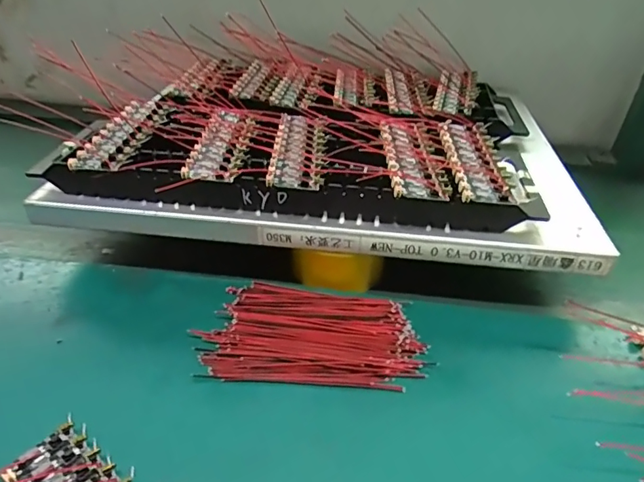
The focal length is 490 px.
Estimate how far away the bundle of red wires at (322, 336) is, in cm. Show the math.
Endpoints: (189, 332), (427, 347)
Real span ≈ 19.0 cm
Span in the image = √((427 − 189)² + (347 − 332)²) = 238 px
Depth = focal length × real span ÷ span in the image = 490 × 19.0 ÷ 238 = 39.1 cm
